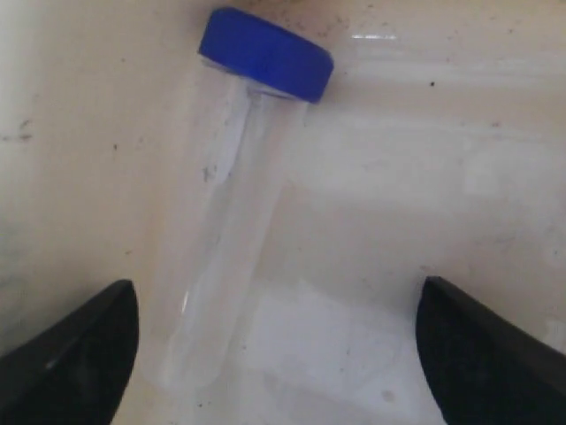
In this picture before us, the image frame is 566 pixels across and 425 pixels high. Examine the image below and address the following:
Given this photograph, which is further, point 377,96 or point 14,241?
point 377,96

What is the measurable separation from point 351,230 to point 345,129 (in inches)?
1.17

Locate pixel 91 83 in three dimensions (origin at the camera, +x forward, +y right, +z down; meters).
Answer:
(0.101, -0.044, -0.025)

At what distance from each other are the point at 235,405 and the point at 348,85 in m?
0.110

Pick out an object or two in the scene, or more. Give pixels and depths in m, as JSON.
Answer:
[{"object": "blue-capped tube", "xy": [232, 239], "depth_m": 0.140}]

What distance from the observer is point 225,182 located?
138 millimetres

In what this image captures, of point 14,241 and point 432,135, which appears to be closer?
point 14,241

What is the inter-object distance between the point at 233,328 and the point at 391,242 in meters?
0.059

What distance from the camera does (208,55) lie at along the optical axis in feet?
0.361

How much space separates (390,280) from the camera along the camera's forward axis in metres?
0.127

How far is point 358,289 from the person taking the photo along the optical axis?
13.0cm

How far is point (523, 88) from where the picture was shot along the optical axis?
11.2cm

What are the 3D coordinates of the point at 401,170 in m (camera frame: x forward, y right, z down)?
(0.123, 0.034, -0.007)

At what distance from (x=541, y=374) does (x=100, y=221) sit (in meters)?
0.105

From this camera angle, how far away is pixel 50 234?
4.11 inches

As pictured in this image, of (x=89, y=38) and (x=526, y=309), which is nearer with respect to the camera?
(x=89, y=38)

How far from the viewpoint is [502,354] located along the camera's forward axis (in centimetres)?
8.2

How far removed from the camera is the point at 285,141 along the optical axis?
0.429ft
